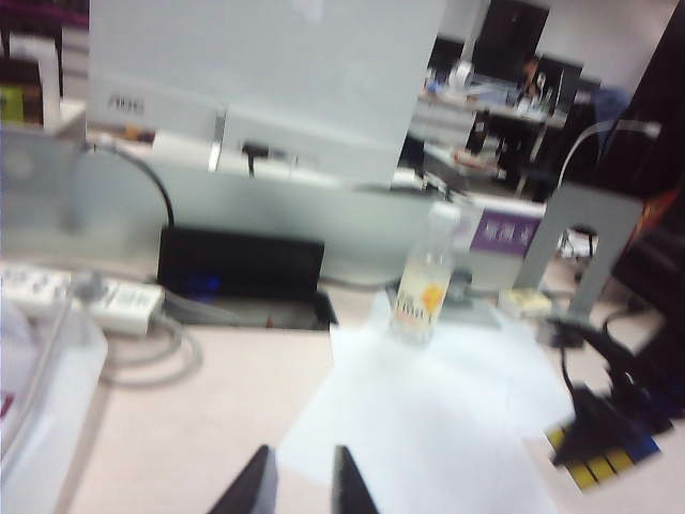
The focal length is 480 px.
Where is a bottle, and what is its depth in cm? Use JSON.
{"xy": [424, 283], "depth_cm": 64.5}
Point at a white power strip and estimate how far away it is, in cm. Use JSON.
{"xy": [124, 310], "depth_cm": 54.8}
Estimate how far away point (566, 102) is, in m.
5.135
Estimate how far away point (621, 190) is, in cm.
107.3
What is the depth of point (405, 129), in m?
0.847
